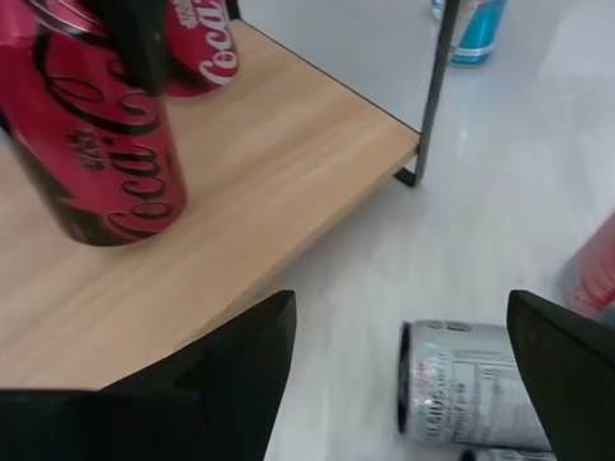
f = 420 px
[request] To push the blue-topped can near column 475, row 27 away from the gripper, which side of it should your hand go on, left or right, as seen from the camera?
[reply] left
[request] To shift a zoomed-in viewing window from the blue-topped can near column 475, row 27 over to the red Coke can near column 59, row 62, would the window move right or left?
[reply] left
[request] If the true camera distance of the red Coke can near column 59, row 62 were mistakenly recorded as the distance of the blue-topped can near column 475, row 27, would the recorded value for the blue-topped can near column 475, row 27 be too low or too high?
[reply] too low
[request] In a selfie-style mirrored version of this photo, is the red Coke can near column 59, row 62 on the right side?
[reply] yes
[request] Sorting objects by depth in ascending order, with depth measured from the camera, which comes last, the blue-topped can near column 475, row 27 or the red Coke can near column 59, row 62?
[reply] the blue-topped can
